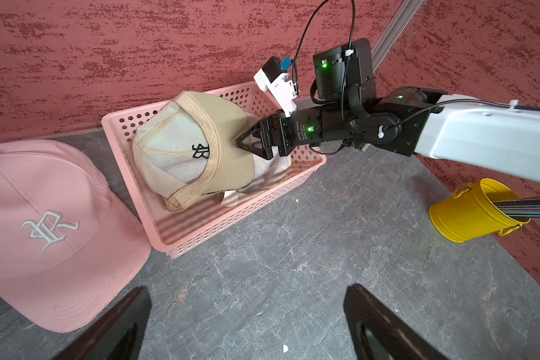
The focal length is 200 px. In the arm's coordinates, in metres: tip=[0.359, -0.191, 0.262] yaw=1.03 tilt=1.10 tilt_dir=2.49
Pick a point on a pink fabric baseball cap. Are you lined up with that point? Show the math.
Pink fabric baseball cap: at (54, 243)
Where the gripper would land, going straight down: (210, 322)
Offset right in the image ~ -0.203 m
Offset up in the image ~ 0.073 m
Image right, in the arm's axes = (cos(yaw), sin(yaw)) = (cos(1.03), sin(1.03)) = (0.515, 0.857)
Image up, in the arm's axes = (-sin(yaw), cos(yaw)) = (-0.857, 0.515)
Move = offset right * image right + offset up * image up = -0.203 * (0.515, 0.857) + 0.073 * (-0.857, 0.515) = (-0.167, -0.136) m
Target = tip + move = (0.359, -0.191) + (-0.167, -0.136) = (0.192, -0.327) m
Length of the move = sqrt((-0.167)**2 + (-0.136)**2) = 0.215 m
Lined up (within 0.02 m)? 0.215 >= 0.02, so no
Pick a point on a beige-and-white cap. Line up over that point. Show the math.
Beige-and-white cap: at (189, 160)
Where the gripper would land, going straight down: (210, 322)
Offset right in the image ~ -0.069 m
Offset up in the image ~ 0.254 m
Image right, in the arm's axes = (cos(yaw), sin(yaw)) = (cos(1.03), sin(1.03)) = (0.515, 0.857)
Image up, in the arm's axes = (-sin(yaw), cos(yaw)) = (-0.857, 0.515)
Move = offset right * image right + offset up * image up = -0.069 * (0.515, 0.857) + 0.254 * (-0.857, 0.515) = (-0.253, 0.072) m
Target = tip + move = (0.359, -0.191) + (-0.253, 0.072) = (0.106, -0.119) m
Length of the move = sqrt((-0.253)**2 + 0.072**2) = 0.263 m
Already lined up (within 0.02 m)? 0.263 >= 0.02, so no
